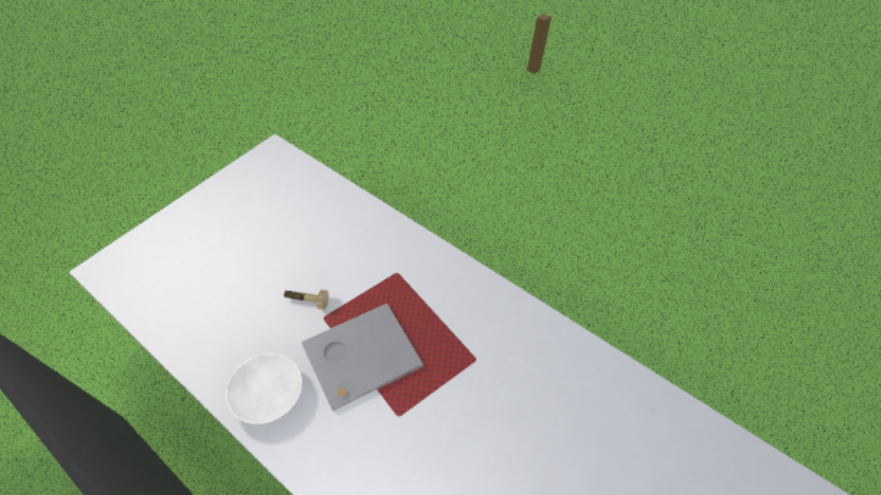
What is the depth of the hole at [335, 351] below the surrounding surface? approximately 8 mm
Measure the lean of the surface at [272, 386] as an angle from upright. approximately 90°
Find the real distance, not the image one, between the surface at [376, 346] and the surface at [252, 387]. approximately 285 mm
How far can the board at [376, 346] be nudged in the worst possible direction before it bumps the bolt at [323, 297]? approximately 54 mm
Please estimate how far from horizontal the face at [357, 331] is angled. approximately 0°
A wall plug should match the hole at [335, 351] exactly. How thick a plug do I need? approximately 52 mm
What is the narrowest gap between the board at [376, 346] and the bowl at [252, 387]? approximately 36 mm
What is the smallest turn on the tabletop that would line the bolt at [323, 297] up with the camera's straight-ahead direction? approximately 83°
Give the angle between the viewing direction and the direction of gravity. approximately 39°
